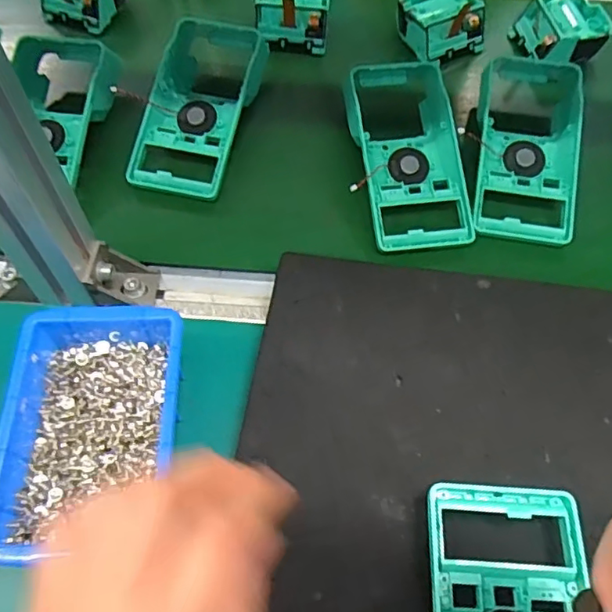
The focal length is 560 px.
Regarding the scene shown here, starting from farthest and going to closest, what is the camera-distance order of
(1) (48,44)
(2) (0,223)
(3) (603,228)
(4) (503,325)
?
(1) (48,44), (3) (603,228), (4) (503,325), (2) (0,223)

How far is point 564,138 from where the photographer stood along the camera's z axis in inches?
18.95

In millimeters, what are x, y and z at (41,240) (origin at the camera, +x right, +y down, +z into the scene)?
(-162, -40, 346)

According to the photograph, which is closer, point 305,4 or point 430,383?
point 430,383

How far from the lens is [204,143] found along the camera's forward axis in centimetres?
49.0

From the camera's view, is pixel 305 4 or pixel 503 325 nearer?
pixel 503 325

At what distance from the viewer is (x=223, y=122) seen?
50.0 cm

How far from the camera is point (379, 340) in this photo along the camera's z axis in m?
0.38

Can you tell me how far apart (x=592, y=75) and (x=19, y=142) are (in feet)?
1.74

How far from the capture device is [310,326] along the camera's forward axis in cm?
38.2

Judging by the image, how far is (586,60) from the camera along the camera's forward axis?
1.841 feet

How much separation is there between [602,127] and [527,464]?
1.180 ft

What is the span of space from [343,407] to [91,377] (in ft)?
0.54

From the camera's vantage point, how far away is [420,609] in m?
0.30

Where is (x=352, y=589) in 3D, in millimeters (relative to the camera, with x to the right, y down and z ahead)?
(25, 152, 302)

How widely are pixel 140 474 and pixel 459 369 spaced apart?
0.21 meters

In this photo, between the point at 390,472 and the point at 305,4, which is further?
the point at 305,4

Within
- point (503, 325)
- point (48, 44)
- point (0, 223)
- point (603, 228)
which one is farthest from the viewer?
point (48, 44)

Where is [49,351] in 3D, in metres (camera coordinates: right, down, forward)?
(-0.171, 0.031, 0.376)

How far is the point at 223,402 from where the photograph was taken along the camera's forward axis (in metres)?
0.40

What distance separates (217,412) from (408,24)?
16.90 inches

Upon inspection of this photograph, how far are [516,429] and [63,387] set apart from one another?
0.29 metres

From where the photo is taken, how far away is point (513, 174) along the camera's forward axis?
476 millimetres
